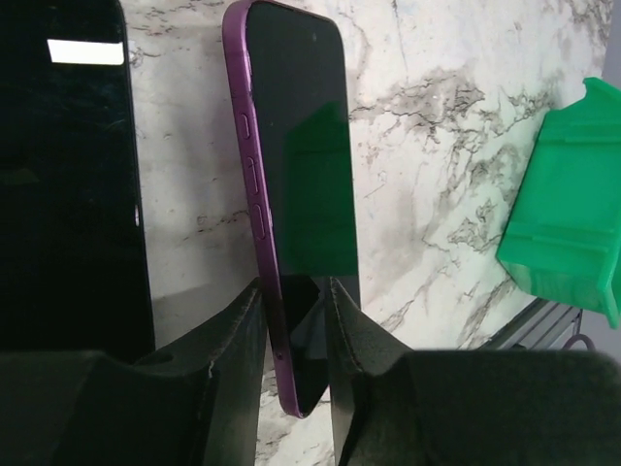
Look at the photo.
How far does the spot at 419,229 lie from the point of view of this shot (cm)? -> Its depth is about 23.5 centimeters.
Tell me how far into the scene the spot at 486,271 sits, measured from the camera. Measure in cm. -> I'd say 31.6 centimeters.
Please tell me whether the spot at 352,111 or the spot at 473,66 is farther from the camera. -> The spot at 473,66 is the farther one.
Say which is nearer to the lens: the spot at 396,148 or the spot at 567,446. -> The spot at 567,446.
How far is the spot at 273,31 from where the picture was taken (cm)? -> I'd estimate 11.6 centimeters.
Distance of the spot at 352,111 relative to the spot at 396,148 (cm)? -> I'd say 3.9 centimeters.
